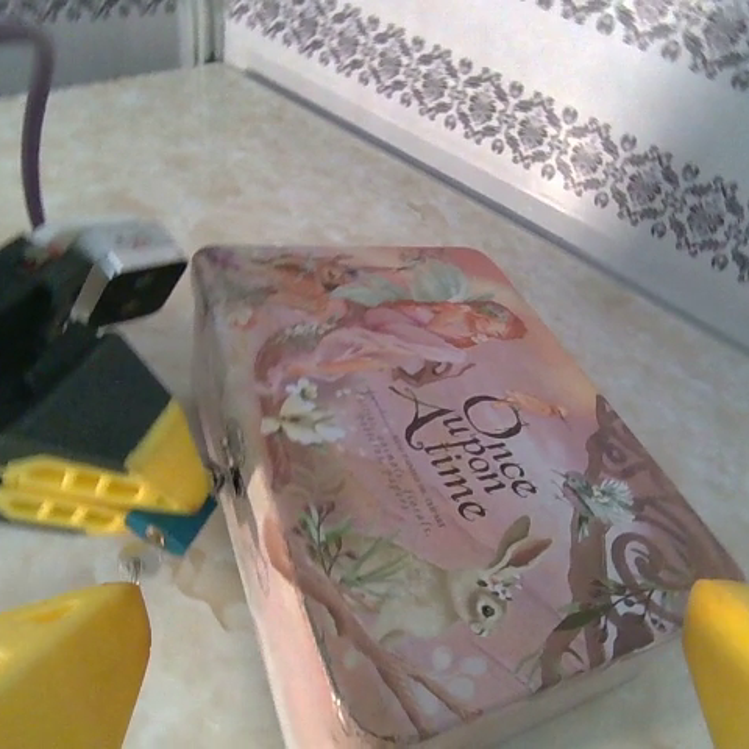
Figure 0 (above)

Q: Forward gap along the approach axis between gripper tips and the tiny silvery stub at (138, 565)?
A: 15 centimeters
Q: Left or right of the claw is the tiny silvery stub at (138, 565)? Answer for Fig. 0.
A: Left
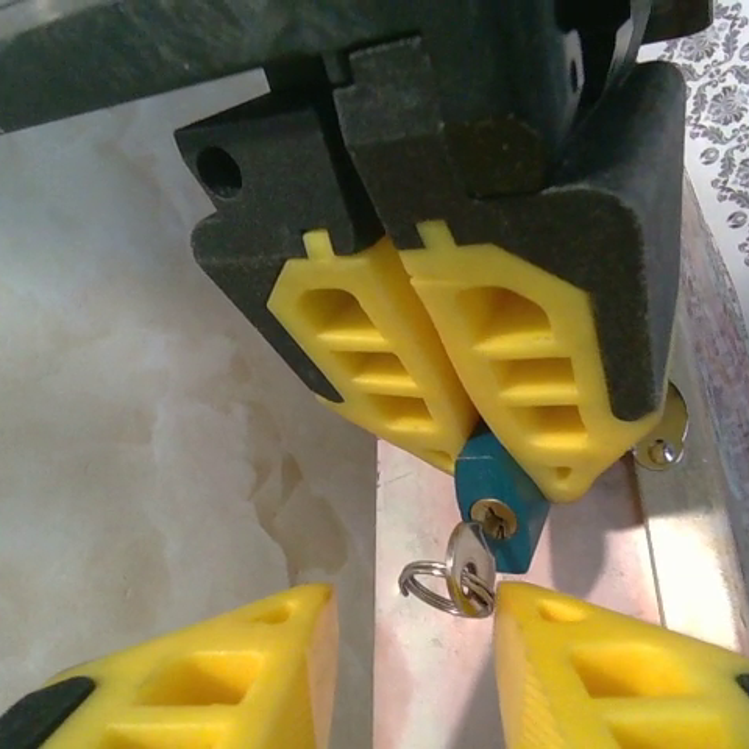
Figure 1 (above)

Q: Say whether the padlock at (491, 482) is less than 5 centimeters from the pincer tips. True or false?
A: True
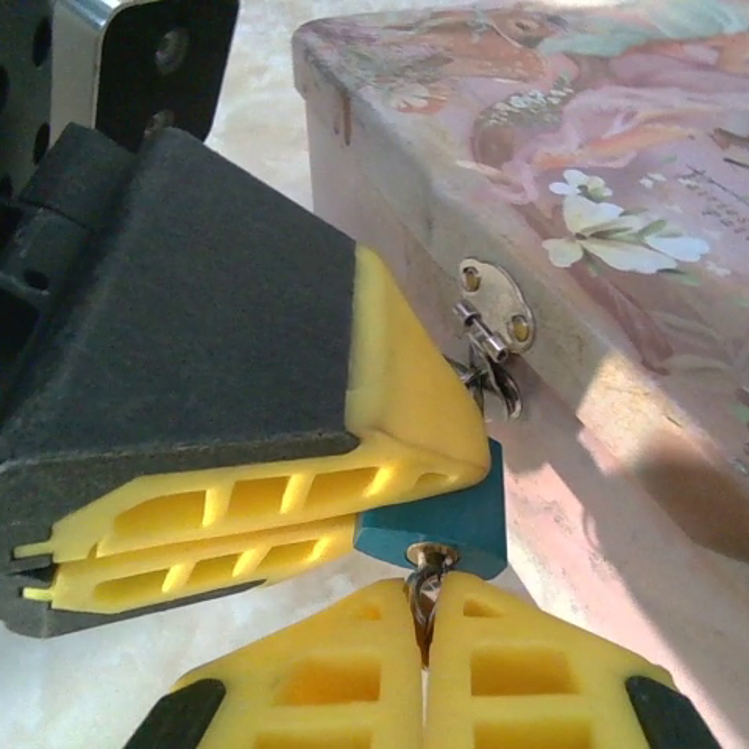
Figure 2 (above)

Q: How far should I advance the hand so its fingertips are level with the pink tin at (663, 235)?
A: 5 centimeters
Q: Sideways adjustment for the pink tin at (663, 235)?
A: 5 centimeters right
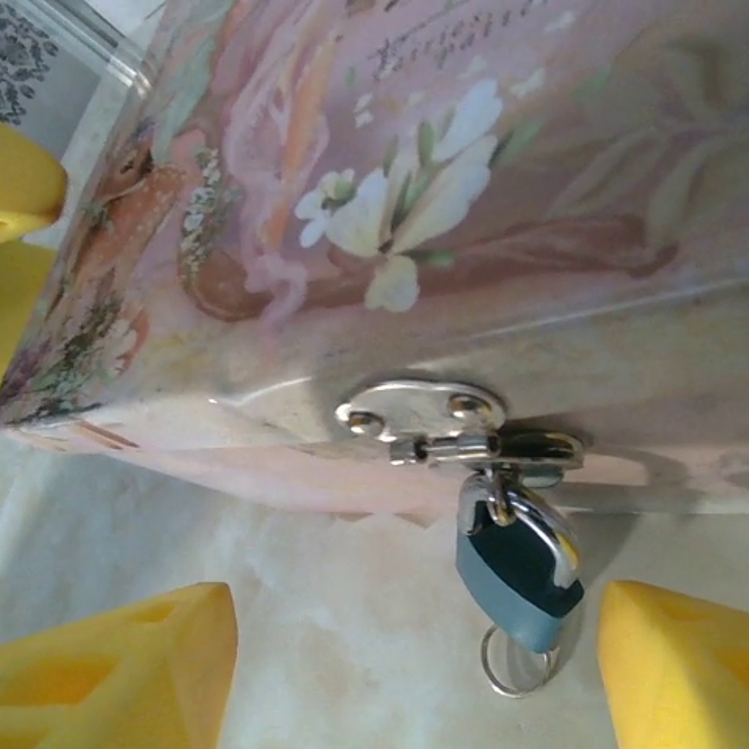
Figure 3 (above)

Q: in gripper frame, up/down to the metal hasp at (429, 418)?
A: 4 centimeters up
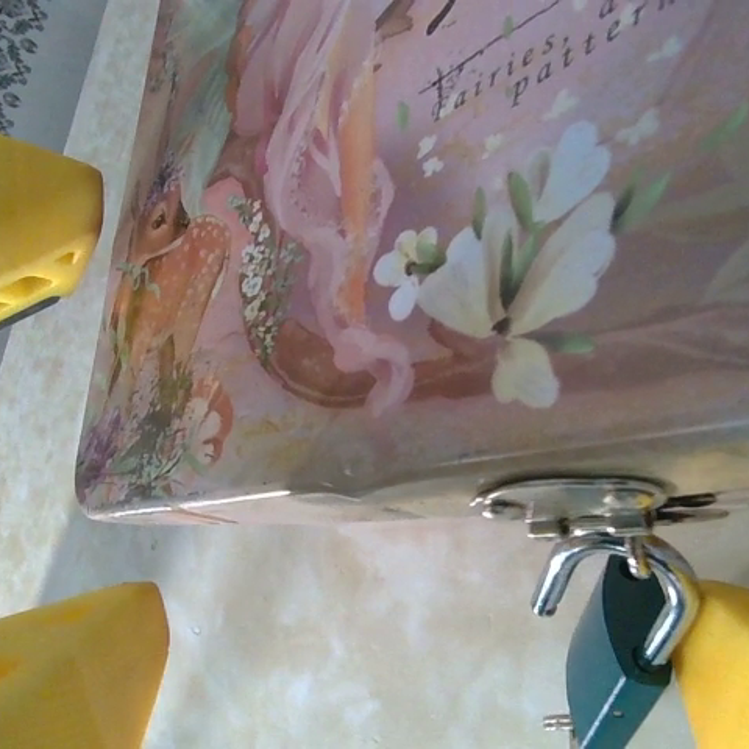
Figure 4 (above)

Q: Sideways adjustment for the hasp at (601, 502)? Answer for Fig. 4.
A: 2 centimeters right
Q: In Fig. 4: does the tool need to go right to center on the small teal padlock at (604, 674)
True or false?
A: True
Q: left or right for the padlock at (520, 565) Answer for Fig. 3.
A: Right
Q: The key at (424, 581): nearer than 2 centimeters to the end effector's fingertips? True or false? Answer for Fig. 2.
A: True
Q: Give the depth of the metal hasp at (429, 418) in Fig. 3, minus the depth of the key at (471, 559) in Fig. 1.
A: -2 centimeters
